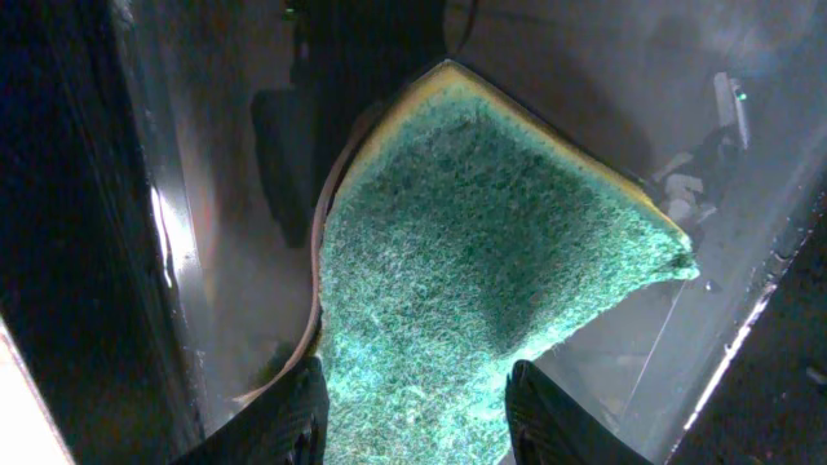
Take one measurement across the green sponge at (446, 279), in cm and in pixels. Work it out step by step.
Real size ≈ 7.7 cm
Opposite edges: (329, 389), (582, 153)
Size in pixels = √((582 - 329)² + (389 - 153)²) = 346 px
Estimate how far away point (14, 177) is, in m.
0.07
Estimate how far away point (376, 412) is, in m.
0.10
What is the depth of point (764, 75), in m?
0.10
